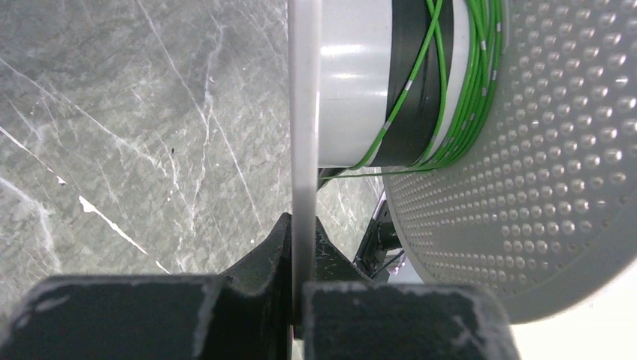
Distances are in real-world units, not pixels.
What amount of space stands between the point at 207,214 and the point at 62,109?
0.210 meters

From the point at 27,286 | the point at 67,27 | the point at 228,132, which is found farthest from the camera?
the point at 228,132

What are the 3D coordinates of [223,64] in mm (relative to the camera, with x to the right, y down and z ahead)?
(-158, -198, 541)

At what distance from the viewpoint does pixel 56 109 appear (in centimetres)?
35.7

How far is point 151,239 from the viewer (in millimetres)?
404

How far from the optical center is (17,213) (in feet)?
1.040

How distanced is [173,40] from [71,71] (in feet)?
0.498

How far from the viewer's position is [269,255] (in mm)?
95

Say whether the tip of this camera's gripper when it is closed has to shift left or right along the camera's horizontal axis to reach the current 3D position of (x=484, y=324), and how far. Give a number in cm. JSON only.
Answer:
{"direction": "right", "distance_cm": 2.3}

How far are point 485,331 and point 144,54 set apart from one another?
522 mm

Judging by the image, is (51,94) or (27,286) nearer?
(27,286)

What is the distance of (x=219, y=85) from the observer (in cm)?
52.8

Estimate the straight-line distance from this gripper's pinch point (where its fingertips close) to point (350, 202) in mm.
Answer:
586

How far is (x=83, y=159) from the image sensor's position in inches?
14.44

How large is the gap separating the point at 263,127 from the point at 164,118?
176mm

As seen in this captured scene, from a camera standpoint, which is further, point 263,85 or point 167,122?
point 263,85

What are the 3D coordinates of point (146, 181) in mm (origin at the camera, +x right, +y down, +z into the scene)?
(-220, 0, 413)

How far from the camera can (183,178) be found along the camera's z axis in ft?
1.482

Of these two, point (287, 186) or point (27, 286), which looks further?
point (287, 186)

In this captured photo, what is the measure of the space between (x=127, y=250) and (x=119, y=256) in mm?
10

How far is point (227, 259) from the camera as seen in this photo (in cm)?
47.7

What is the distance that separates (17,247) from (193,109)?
0.872 feet

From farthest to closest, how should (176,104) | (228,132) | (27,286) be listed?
(228,132)
(176,104)
(27,286)

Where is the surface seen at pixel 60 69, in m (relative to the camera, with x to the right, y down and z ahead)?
(-0.295, -0.130, 0.368)

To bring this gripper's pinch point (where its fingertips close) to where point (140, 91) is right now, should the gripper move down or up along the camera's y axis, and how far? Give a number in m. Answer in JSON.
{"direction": "up", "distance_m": 0.139}

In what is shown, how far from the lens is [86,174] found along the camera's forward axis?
366mm

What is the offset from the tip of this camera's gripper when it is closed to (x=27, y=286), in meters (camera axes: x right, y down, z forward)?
(-0.276, 0.085, 0.163)
